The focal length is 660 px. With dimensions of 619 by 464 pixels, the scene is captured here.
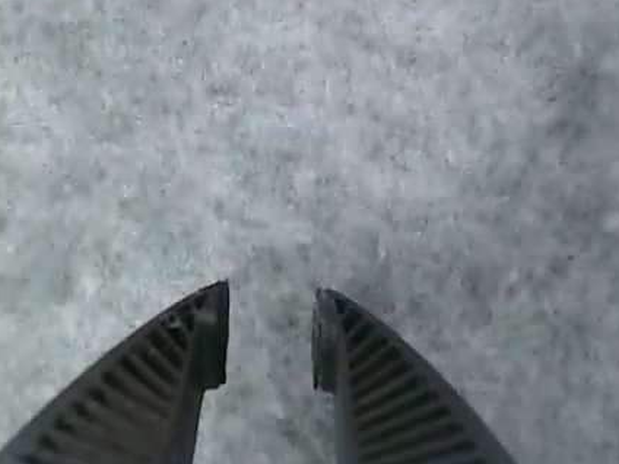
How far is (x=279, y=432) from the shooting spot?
148 mm

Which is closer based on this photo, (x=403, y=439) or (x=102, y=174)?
(x=403, y=439)

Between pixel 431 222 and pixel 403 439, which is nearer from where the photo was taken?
pixel 403 439

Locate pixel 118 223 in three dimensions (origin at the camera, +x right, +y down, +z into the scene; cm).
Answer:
(-4.4, -0.2, 15.2)

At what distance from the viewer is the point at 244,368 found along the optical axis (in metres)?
0.149

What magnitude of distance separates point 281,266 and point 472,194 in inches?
1.88

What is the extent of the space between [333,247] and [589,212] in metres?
0.060

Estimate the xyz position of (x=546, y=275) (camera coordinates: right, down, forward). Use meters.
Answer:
(0.055, 0.010, 0.153)

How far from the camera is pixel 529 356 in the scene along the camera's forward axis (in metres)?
0.151

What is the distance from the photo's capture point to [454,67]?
0.518 feet

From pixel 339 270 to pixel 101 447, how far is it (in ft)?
0.240

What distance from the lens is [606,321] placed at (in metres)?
0.152

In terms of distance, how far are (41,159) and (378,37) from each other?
8.5 centimetres

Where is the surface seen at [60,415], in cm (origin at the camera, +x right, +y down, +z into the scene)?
(-3.5, 2.6, 9.5)

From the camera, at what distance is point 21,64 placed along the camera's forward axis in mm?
155

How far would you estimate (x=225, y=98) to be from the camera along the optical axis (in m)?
0.156

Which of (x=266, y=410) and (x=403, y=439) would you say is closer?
(x=403, y=439)

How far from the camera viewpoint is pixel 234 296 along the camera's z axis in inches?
5.91

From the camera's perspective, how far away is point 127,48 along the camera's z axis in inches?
6.16

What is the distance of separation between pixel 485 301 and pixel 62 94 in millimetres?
110

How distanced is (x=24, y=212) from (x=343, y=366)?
0.087 metres
